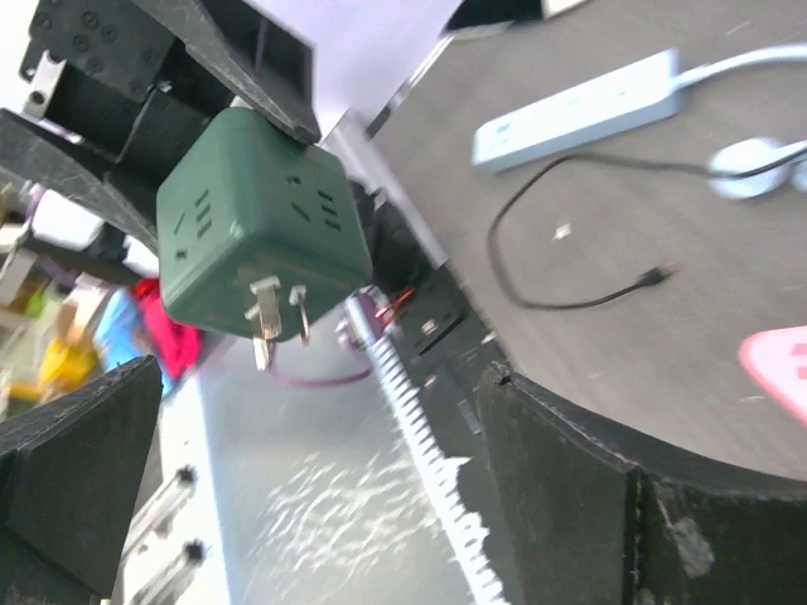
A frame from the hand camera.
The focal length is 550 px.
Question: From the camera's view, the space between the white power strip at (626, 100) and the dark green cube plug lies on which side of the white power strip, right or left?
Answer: Left.

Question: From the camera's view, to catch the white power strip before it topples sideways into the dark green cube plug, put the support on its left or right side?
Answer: Left.

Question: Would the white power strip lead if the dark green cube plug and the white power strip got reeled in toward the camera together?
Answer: No.

